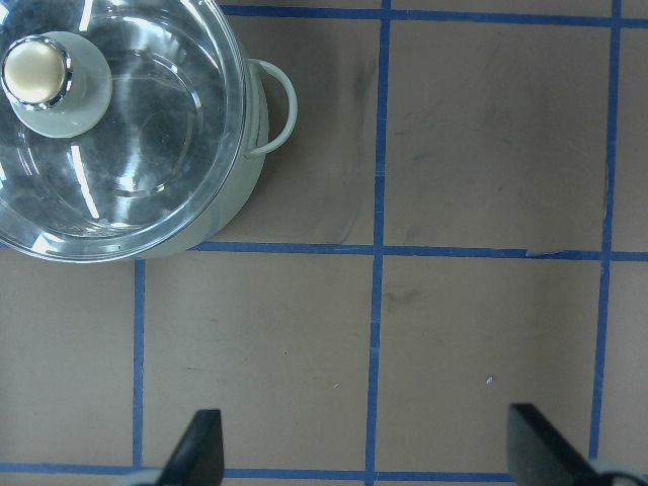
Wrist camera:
Operator: Is the lid near column 153, row 151 more distant from the camera than 0.6 m? True or false?
Robot: false
Operator: how far the lid near column 153, row 151 from the surface at column 350, row 387
Answer in a sentence.
Robot: The segment joining the lid near column 153, row 151 and the surface at column 350, row 387 has a length of 0.299 m.
Operator: depth of the surface at column 7, row 347
Answer in a sentence.
Robot: The surface at column 7, row 347 sits 0.481 m from the camera.
Operator: Estimate the camera's range to the surface at column 172, row 69. Answer in a sentence.
Robot: The image puts the surface at column 172, row 69 at a depth of 0.374 m.
Operator: what is distance of the surface at column 578, row 32 to the camera
Answer in a sentence.
Robot: The distance between the camera and the surface at column 578, row 32 comes out to 0.471 m.
Operator: Answer this for the image: the surface at column 83, row 217 closer to the camera than the surface at column 350, row 387? True or false?
Robot: true
Operator: Estimate the camera's range to the surface at column 514, row 332. Answer in a sentence.
Robot: From where the picture was taken, the surface at column 514, row 332 is about 0.485 m away.
Operator: Range to the surface at column 504, row 37? Answer in a sentence.
Robot: The range from the camera to the surface at column 504, row 37 is 0.470 m.
